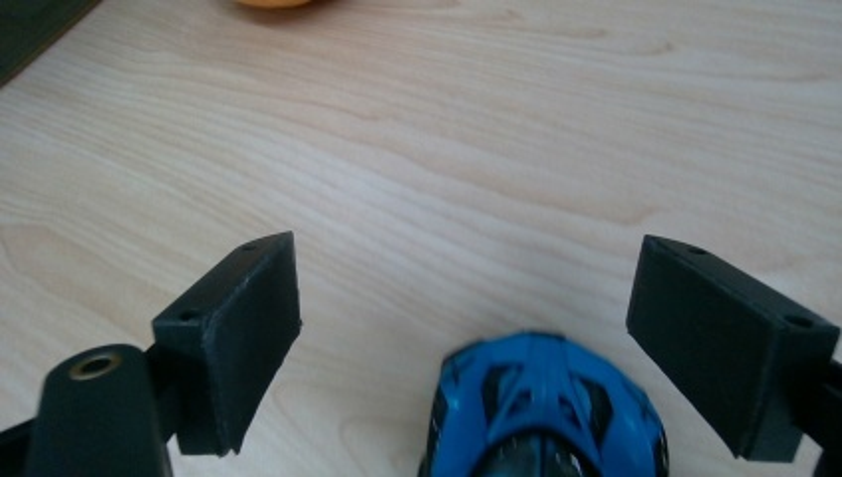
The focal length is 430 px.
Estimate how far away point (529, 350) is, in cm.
13.8
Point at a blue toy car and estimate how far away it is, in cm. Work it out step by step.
Position in the image: (543, 414)
Opposite edges: (433, 404), (650, 404)
Apparent span = 650 − 433 = 217 px
True span ≈ 6.4 cm
Distance = focal length × true span ÷ apparent span = 430 × 6.4 ÷ 217 = 12.7 cm
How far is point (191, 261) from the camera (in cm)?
19.1
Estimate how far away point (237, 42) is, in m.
0.257
